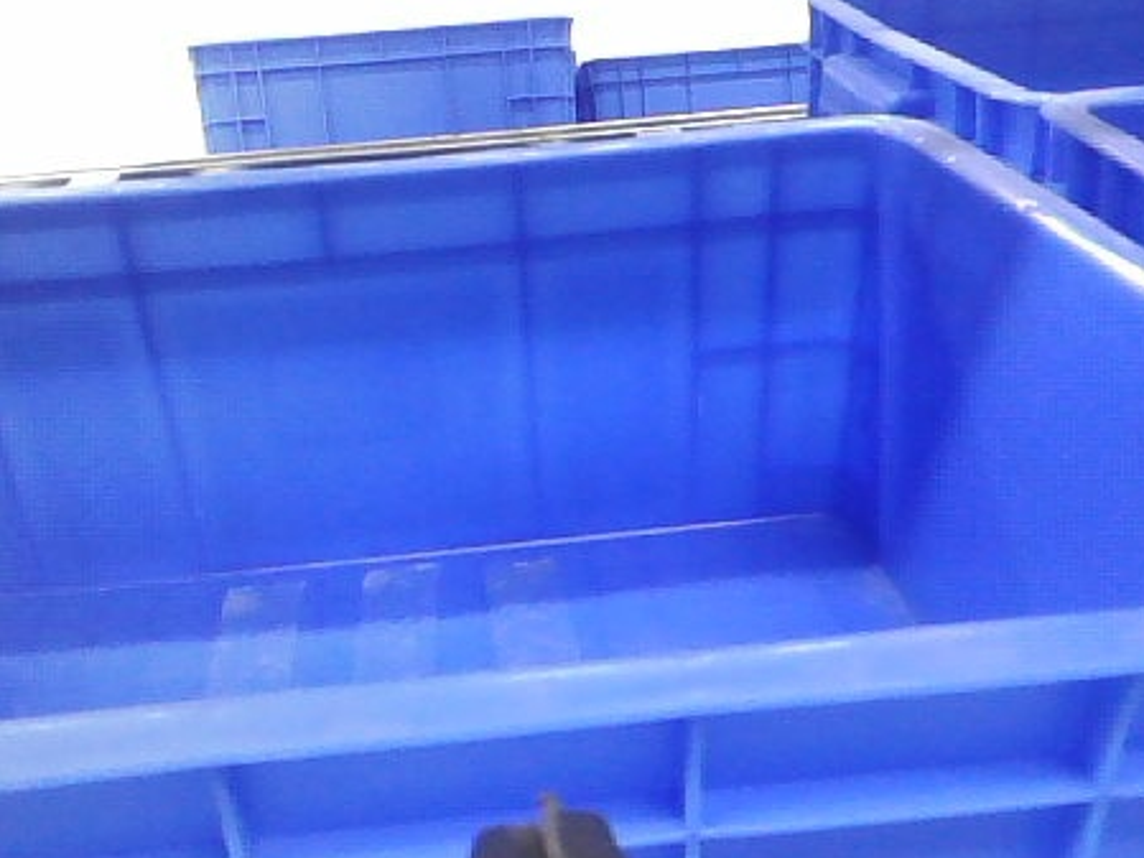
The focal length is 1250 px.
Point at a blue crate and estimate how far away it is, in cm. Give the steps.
Position in the image: (462, 77)
Opposite edges: (200, 99), (574, 70)
Size in pixels = sqrt((574 - 200)^2 + (99 - 70)^2) = 375 px
Physical size: about 41.7 cm
Depth = focal length * physical size / size in pixels = 1250 * 41.7 / 375 = 139.0 cm
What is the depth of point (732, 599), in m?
0.481
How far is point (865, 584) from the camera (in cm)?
48.3
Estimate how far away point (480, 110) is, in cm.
143.1
